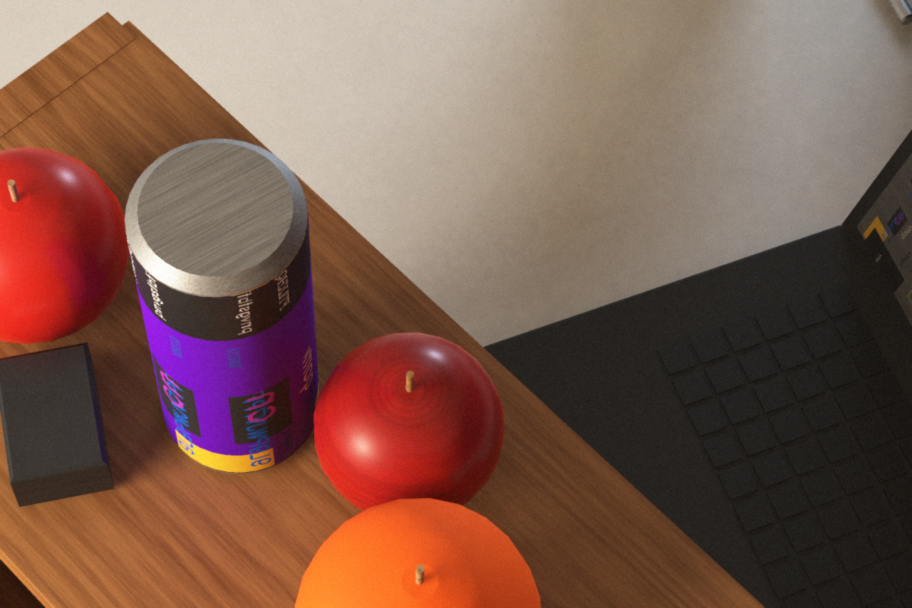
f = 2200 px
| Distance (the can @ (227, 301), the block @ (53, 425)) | 12 centimeters. |
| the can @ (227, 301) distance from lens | 63 centimeters. |
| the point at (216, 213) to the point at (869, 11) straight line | 73 centimeters. |
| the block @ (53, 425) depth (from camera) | 72 centimeters. |
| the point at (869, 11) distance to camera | 128 centimeters. |
